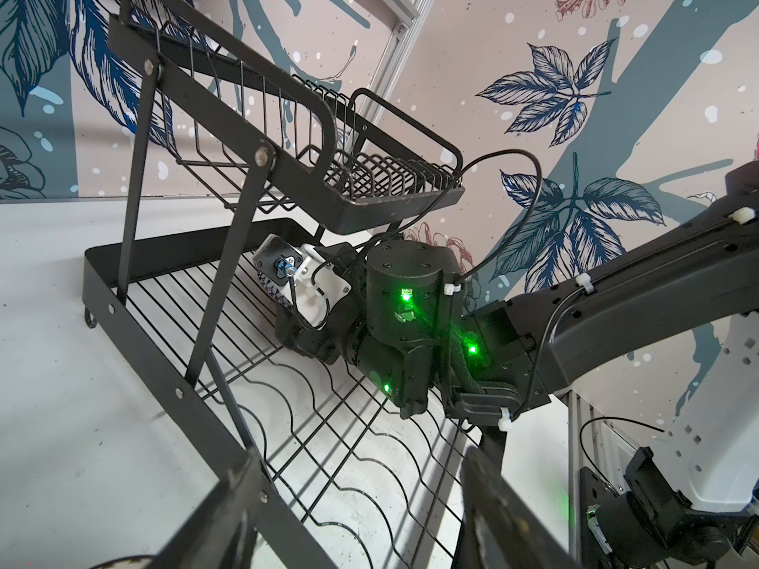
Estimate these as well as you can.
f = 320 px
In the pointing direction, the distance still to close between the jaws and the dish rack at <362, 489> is 12.0 centimetres.
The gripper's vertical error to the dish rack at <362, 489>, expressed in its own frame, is 21.0 centimetres down.
